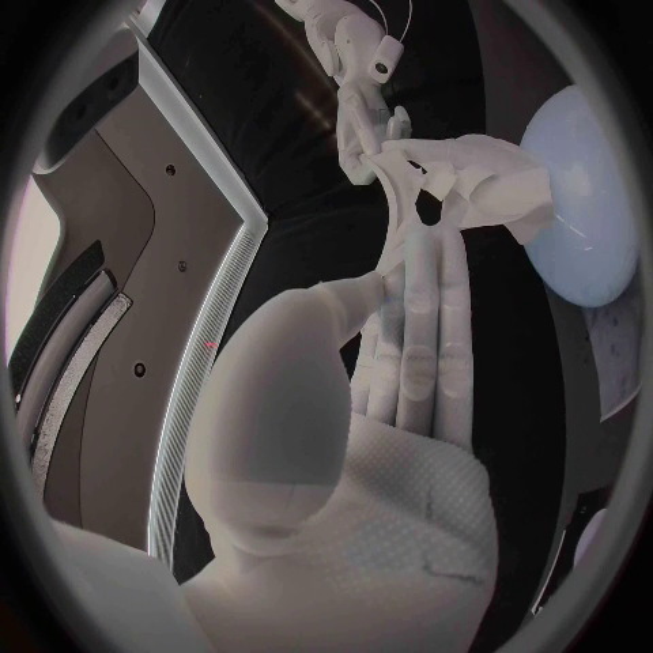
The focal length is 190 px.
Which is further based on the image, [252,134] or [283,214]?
[283,214]

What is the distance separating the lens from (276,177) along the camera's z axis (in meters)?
1.228

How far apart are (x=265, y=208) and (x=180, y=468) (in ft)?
6.187

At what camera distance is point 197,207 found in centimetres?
100.5

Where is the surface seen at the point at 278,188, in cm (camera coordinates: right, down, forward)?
(-41.0, -90.3, 130.5)

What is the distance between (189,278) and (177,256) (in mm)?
150

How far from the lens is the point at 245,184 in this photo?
1.287 m

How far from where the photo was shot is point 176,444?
98.7cm

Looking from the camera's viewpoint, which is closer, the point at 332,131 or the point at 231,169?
the point at 332,131

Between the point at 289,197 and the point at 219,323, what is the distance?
3.181ft

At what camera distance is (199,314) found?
3.743ft

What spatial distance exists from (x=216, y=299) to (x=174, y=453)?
1.001 meters

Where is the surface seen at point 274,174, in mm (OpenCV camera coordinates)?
(-426, -952, 1217)

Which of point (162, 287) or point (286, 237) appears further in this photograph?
point (286, 237)

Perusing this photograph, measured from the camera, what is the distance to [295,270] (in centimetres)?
113.1

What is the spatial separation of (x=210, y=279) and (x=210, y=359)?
1.573ft

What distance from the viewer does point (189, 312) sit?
1080 millimetres

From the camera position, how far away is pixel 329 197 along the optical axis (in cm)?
118.9

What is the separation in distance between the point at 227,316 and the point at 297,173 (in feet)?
3.341

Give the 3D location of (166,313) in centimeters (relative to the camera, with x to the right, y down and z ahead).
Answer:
(-104.7, -7.7, 92.7)

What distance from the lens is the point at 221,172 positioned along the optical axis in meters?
1.090
